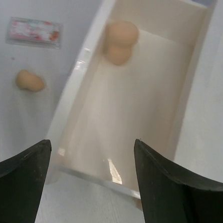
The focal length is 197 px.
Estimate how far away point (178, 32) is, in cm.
28.0
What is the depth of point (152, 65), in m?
0.285
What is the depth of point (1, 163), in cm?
9.6
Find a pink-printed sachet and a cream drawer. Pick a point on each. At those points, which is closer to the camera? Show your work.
Pink-printed sachet: at (34, 31), depth ~ 46.2 cm
Cream drawer: at (74, 105), depth ~ 20.2 cm
Comparison: 20.2 < 46.2
Closer: cream drawer
